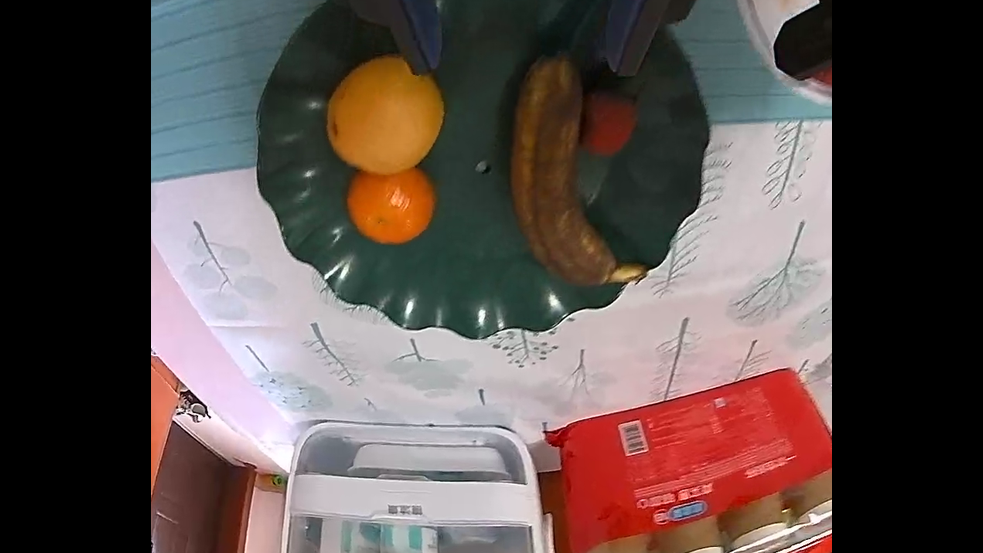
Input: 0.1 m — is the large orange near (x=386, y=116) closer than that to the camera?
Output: No.
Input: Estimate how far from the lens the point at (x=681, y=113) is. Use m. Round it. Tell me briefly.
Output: Maybe 0.21 m.
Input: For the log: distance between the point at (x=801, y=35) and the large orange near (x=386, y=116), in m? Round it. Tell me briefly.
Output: approx 0.16 m
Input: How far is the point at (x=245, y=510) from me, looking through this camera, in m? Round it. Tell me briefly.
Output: Looks like 2.48 m.
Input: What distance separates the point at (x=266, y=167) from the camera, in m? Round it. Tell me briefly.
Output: The depth is 0.22 m.
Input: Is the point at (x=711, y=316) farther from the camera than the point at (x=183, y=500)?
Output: No.
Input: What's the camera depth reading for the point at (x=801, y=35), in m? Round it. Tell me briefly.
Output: 0.10 m from the camera.
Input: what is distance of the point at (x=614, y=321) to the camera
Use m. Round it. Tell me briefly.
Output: The point at (x=614, y=321) sits about 0.37 m away.
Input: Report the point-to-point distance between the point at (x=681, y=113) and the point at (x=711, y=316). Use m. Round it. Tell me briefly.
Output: It comes to 0.22 m.
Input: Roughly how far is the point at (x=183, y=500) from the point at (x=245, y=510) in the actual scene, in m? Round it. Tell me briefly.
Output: Estimated: 0.44 m.
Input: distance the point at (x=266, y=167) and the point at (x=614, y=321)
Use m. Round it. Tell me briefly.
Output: Around 0.27 m, point to point.
